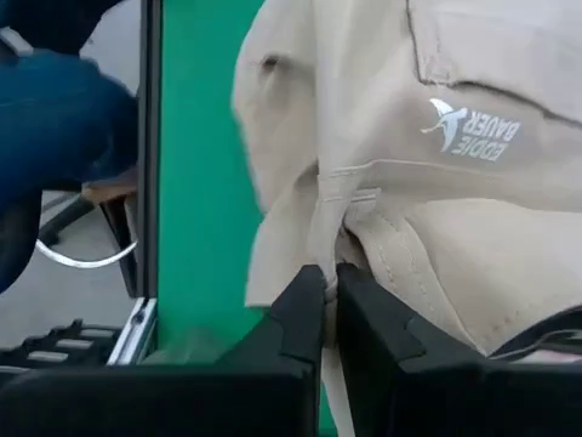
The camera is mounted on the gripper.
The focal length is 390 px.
Input: Which is farther from the spot the photo was taken from, pixel 203,146 or pixel 29,325?
Output: pixel 29,325
Input: Looking at this photo, what's the depth of pixel 189,160?
Output: 14.0 in
Input: Does pixel 142,347 lie farther from the camera than pixel 23,132? (yes/no)
Output: no
Input: Report the depth value at pixel 30,308.
Output: 51.1 in
Input: Camera-to-pixel 159,299 range?
Output: 14.5 in
Input: Could you work out the distance between pixel 30,308 and pixel 189,160?
Output: 50.2 in
Input: Report the point-to-point distance between pixel 159,299 and pixel 23,132.
Output: 14.9 in
